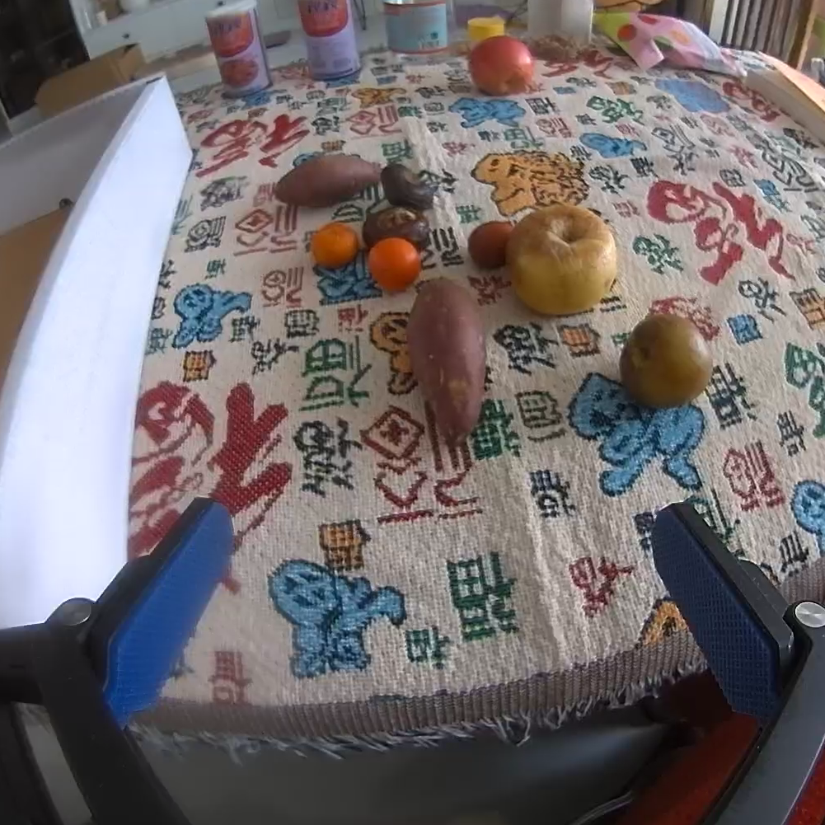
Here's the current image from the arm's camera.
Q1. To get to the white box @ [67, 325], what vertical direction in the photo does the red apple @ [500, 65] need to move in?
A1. Down

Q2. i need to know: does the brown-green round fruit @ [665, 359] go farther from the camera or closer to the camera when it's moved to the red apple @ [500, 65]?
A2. Farther

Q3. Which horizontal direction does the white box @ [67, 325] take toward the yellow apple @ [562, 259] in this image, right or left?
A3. Right

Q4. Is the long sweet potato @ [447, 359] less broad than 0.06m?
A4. Yes

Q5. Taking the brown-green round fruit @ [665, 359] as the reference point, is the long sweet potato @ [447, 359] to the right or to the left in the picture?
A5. Left

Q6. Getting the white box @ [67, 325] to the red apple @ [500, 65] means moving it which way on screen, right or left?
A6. Right

